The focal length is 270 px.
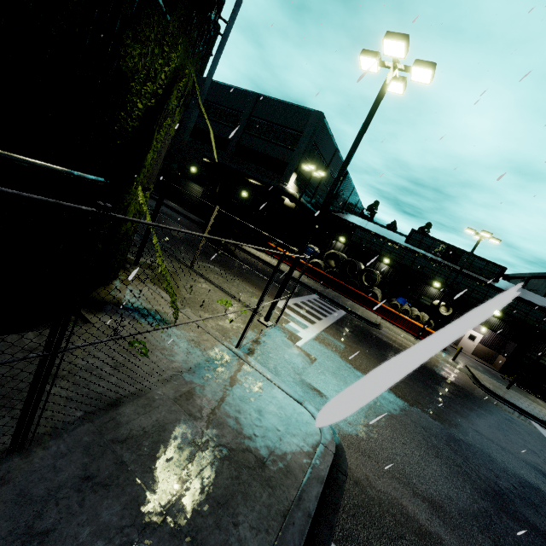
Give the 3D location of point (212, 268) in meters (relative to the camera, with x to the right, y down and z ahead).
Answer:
(-3.27, -0.25, 14.62)

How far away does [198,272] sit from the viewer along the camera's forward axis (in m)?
12.8

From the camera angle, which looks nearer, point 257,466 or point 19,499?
point 19,499

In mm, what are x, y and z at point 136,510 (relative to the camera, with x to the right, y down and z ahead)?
(-1552, 2693, 3094)

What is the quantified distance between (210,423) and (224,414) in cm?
41

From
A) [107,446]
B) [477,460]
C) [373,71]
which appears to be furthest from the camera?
[373,71]

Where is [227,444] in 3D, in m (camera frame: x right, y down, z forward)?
(-0.75, 2.81, 4.49)

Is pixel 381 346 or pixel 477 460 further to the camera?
pixel 381 346

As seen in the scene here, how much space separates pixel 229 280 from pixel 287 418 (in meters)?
9.04

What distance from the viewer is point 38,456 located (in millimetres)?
3141

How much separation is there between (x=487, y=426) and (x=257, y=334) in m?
11.1

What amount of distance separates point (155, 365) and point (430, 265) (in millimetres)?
33074

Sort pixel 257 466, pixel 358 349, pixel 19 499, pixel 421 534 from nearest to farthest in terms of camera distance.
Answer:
pixel 19 499 < pixel 257 466 < pixel 421 534 < pixel 358 349

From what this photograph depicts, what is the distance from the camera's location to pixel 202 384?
5555mm

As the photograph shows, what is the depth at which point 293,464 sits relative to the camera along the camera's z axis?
186 inches

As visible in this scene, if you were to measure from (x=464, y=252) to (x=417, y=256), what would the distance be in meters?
5.90

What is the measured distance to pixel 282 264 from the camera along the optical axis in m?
28.2

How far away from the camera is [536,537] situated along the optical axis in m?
6.40

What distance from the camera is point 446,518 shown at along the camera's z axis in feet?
18.4

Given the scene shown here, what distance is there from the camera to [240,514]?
3576 mm

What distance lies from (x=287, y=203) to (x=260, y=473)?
1125 inches

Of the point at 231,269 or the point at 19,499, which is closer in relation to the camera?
the point at 19,499

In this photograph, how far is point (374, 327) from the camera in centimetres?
2045
